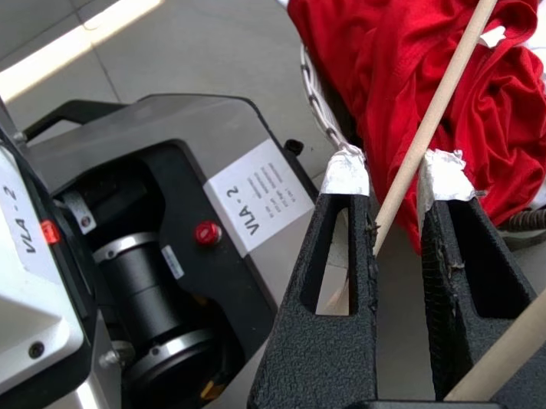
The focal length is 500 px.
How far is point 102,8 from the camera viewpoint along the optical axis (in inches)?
42.81

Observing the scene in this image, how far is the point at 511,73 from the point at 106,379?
37.8 centimetres

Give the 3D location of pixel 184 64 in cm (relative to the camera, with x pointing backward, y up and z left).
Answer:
(-98.2, 26.8, 16.4)

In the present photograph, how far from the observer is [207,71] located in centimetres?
96.1

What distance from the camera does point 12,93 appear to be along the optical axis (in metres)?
1.108

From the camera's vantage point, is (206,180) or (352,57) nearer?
(352,57)

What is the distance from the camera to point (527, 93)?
34.1 centimetres

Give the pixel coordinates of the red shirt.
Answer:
[441, 66]

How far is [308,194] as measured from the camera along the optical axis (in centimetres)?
56.2

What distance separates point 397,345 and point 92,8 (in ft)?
2.996

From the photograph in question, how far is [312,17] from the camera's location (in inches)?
19.21

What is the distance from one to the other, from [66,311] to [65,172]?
12.82 inches

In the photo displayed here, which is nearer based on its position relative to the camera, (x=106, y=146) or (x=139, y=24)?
(x=106, y=146)

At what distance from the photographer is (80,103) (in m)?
0.738

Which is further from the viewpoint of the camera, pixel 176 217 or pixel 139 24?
pixel 139 24

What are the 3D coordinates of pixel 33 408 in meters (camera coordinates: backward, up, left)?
(-0.363, -0.134, 0.155)

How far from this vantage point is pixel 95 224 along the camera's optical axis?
688 mm
